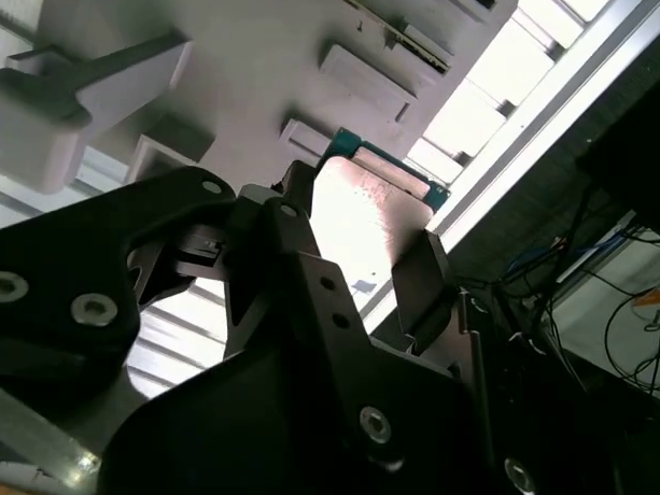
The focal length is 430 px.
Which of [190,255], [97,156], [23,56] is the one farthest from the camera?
[97,156]

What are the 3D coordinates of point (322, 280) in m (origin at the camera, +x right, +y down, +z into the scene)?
(-0.002, 0.007, 0.091)

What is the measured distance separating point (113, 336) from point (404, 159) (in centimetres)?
24.1

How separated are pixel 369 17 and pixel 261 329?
198mm

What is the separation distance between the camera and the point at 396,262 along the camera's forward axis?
159 mm

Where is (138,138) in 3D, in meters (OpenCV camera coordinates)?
(-0.121, -0.069, 0.268)

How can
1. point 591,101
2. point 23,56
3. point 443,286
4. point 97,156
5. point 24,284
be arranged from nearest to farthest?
point 24,284, point 443,286, point 23,56, point 591,101, point 97,156

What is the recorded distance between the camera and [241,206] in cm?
11.4

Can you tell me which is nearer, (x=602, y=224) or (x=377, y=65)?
(x=377, y=65)

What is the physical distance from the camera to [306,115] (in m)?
0.256

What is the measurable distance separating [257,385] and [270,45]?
0.704 ft

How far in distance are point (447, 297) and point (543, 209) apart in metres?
1.252

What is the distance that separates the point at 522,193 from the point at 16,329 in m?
1.298

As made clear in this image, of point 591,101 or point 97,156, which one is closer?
point 591,101

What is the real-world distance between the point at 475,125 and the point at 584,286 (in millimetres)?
1151

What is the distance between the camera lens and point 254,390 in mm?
71

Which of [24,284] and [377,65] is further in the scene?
[377,65]

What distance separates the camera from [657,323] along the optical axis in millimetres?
1285

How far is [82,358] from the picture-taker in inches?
2.38

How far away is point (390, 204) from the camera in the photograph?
0.145 meters

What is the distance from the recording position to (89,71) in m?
0.151

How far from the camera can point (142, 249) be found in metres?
0.093

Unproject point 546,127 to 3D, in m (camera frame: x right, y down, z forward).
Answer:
(0.136, -0.076, 0.265)
